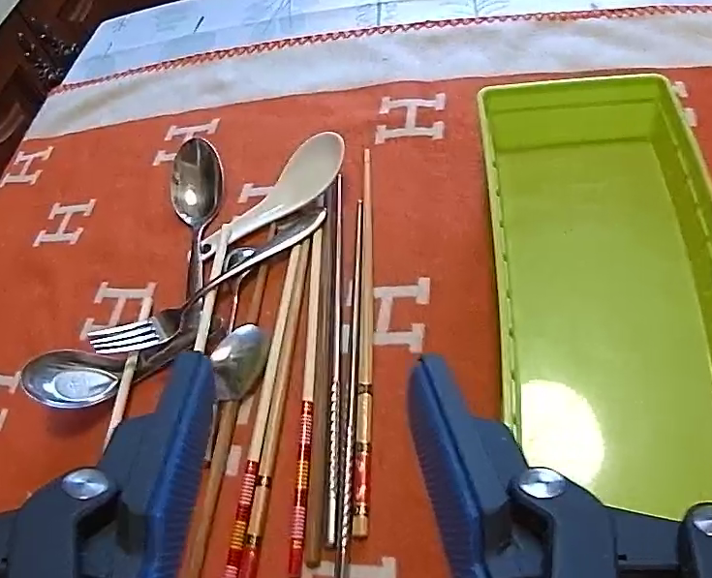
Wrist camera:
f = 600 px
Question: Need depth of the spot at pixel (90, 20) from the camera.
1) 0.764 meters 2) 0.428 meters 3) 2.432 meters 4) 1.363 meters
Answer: 1

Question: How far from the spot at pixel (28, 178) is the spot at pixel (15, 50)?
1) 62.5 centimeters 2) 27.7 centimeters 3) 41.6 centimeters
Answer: 2

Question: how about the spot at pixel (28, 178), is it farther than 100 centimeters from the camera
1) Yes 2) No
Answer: 2

